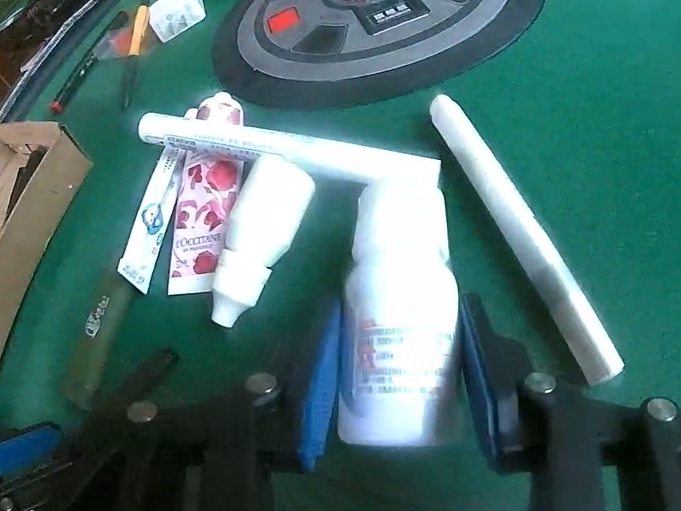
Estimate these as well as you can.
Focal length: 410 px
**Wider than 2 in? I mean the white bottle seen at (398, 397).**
No

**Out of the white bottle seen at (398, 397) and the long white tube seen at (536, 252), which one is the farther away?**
The long white tube

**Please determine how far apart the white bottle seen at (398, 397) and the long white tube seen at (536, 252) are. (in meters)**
0.061 m

